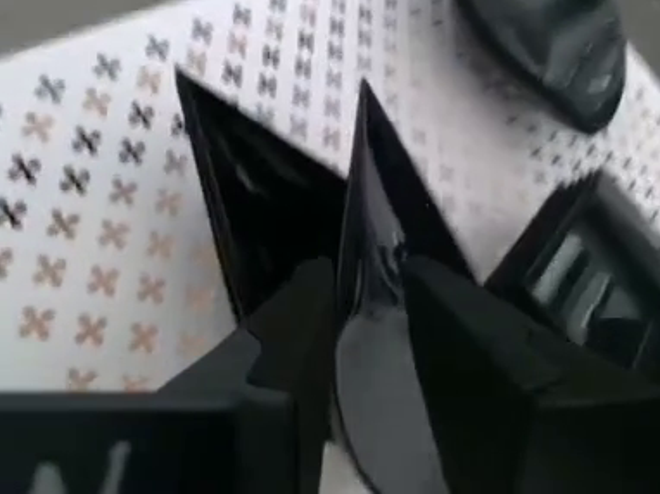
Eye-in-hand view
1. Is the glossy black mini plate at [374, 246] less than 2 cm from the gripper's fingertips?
yes
